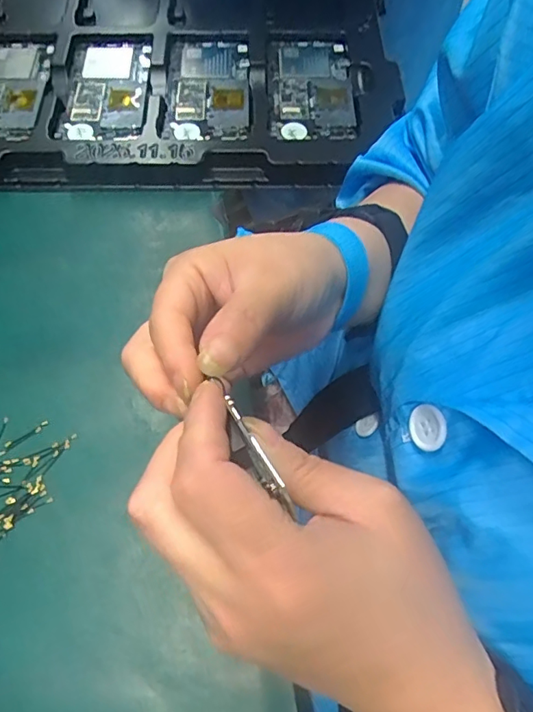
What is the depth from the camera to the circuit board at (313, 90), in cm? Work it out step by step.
Opposite edges: (313, 40), (313, 139)
Real size across the line of sight ≈ 8.2 cm
Size in pixels = 139 − 40 = 99 px
Focal length ≈ 510 px
Distance from the camera = focal length × real size / size in pixels = 510 × 8.2 / 99 = 42.2 cm
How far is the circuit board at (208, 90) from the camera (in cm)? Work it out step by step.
Opposite edges: (208, 40), (208, 140)
Real size across the line of sight ≈ 8.3 cm
Size in pixels = 140 − 40 = 100 px
Distance from the camera = focal length × real size / size in pixels = 510 × 8.3 / 100 = 42.3 cm
